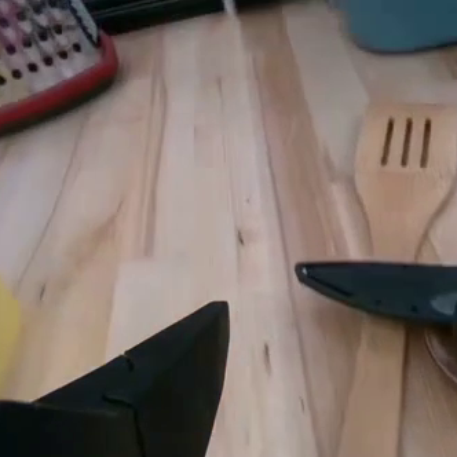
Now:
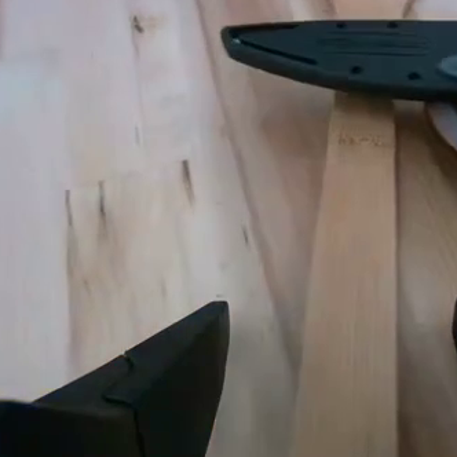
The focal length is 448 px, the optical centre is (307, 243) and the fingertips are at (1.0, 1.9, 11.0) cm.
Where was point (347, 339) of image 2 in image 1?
out of view
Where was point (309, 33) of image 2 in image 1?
[350, 277]
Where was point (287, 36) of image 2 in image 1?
[338, 273]
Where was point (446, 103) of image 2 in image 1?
[438, 333]
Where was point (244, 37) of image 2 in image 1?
[311, 271]
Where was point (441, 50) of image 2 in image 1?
[433, 290]
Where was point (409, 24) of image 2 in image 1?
[415, 268]
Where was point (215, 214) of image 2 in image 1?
[283, 387]
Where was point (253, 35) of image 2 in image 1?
[317, 270]
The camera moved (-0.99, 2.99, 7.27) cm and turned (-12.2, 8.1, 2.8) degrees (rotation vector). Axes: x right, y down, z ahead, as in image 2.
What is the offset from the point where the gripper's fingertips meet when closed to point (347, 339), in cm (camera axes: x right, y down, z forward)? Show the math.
In image 1: out of view, so can't triangulate
Estimated depth ≈ 10.9 cm
Right of the camera = (x - centre x) · depth / focal length = (347 - 307) · 10.9 / 448 = 1.0 cm
Down from the camera = (y - centre y) · depth / focal length = (339 - 243) · 10.9 / 448 = 2.3 cm
Offset = (right, down, depth) - fingertips = (1.0, 2.3, 10.9) - (1.0, 1.9, 11.0) = (0.0, 0.4, -0.1) cm
If I closed now, would that point be between the fingertips? yes
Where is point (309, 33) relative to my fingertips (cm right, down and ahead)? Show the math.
In image 1: (350, 277)
Lens distortion: small
Without the rotation = (350, 277) rotated by (12.2, -8.1, -2.8) degrees = (286, 180)
Shift in y = 180 - 33 = 147 px
Pixels from centre = 180 - 243 = -63 px
Depth = (focal length · move down - pixels from centre · move ahead) / shift = (448 · 2.99 - (-63) · 7.27) / 147 = (1339.52 - (-458.01)) / 147 = 1797.53 / 147 = 12.2 cm
Right of the camera = (x - centre x) · depth / focal length = (309 - 307) · 12.2 / 448 = 0.1 cm
Down from the camera = (y - centre y) · depth / focal length = (33 - 243) · 12.2 / 448 = -5.7 cm
Offset = (right, down, depth) - fingertips = (0.1, -5.7, 12.2) - (1.0, 1.9, 11.0) = (-0.9, -7.6, 1.2) cm
If I closed now, would that point be between the fingertips? no
